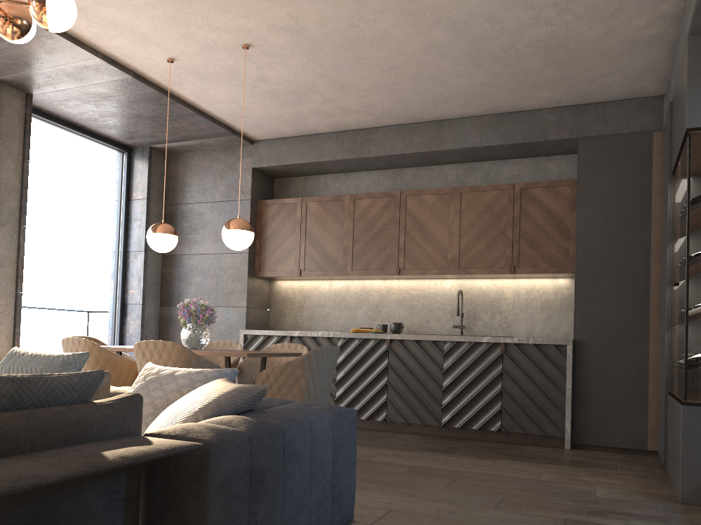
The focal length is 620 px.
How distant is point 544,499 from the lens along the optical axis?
11.3 ft

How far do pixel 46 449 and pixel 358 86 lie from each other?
453 cm

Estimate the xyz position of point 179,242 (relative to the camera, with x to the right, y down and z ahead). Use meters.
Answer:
(-1.99, -0.23, 7.26)

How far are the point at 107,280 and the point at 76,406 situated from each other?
18.5 feet

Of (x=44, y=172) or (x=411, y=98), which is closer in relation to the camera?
(x=411, y=98)

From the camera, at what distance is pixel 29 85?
5579mm

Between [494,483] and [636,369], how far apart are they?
2104 millimetres

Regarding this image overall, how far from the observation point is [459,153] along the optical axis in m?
6.24

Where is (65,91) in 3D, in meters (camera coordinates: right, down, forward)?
(-2.54, -1.52, 5.68)

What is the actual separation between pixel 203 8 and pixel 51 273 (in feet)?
10.8

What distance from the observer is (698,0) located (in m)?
3.46

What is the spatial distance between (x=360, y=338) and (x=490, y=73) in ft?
8.92

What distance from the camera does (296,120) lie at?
636cm

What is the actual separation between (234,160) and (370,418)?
326cm

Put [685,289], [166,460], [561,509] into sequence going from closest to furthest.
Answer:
[166,460] → [561,509] → [685,289]

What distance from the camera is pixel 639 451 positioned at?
510cm

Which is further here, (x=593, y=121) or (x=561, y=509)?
(x=593, y=121)

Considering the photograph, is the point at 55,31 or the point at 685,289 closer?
the point at 55,31

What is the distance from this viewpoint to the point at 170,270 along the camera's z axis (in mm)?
7265

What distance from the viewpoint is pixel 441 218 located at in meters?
6.21

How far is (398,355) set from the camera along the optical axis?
595 centimetres

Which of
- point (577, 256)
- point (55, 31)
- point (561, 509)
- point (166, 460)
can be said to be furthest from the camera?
point (577, 256)

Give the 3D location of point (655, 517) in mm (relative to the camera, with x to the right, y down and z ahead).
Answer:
(1603, 1337, 3148)
